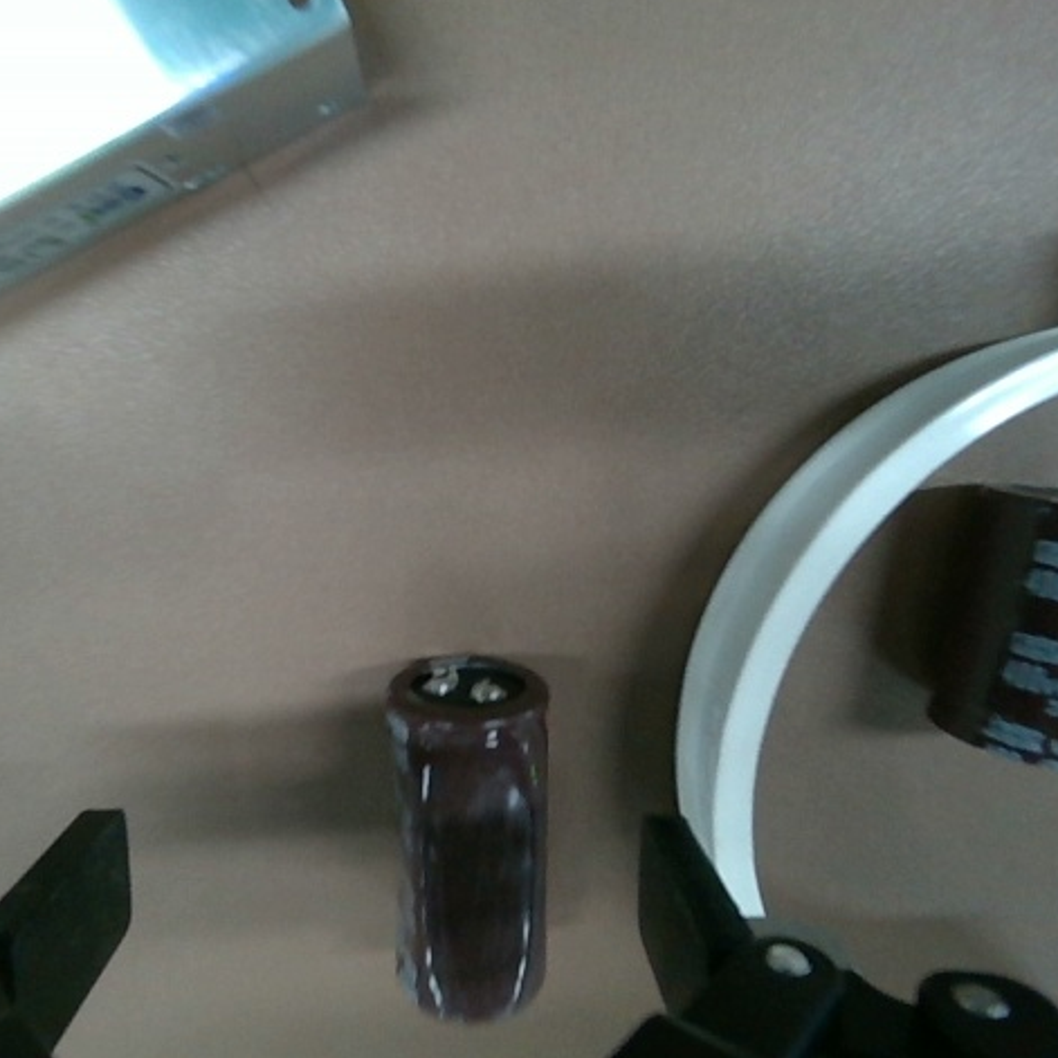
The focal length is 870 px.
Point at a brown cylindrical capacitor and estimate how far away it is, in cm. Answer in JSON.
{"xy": [470, 834], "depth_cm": 15.2}
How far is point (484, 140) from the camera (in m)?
0.15
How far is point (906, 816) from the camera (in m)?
0.18
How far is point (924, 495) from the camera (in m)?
0.17
